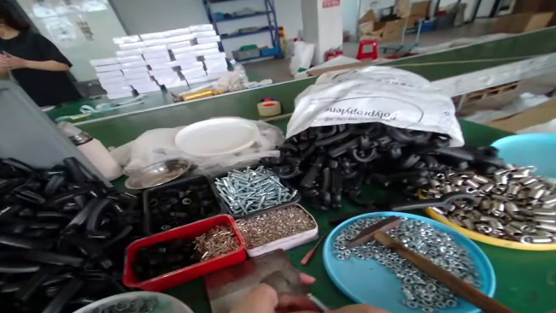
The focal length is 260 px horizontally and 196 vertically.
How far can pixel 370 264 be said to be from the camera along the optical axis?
0.42m

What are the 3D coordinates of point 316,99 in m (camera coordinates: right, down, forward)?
(0.098, -0.192, 0.724)

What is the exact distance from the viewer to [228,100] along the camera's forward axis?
7.247 ft

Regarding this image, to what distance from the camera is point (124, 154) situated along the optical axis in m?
0.86

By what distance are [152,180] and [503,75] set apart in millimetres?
1960

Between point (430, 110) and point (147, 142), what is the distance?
2.587ft

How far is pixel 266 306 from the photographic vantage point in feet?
0.78

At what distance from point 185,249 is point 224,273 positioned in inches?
3.67

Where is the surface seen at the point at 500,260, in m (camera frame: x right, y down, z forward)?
(0.369, 0.228, 0.410)

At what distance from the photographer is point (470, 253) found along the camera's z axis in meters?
0.41

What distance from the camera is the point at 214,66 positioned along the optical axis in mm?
2319

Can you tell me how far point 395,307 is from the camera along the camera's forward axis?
1.111 feet

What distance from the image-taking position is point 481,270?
37.6 centimetres

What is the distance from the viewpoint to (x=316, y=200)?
0.58m

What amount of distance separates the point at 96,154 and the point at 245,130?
18.26 inches

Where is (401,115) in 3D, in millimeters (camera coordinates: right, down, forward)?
(282, -120, 631)
